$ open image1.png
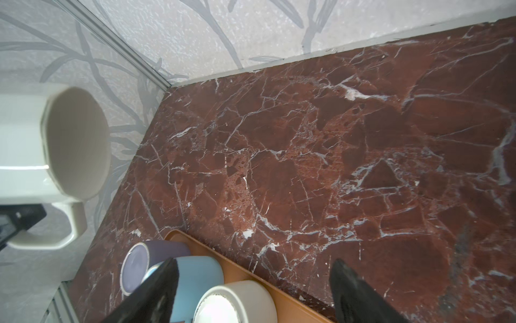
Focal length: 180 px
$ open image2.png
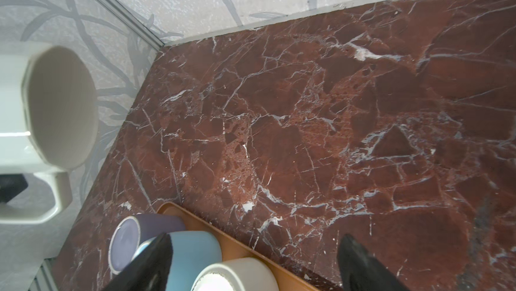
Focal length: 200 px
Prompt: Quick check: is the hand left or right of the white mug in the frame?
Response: Right.

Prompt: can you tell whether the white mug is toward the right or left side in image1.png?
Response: Left.

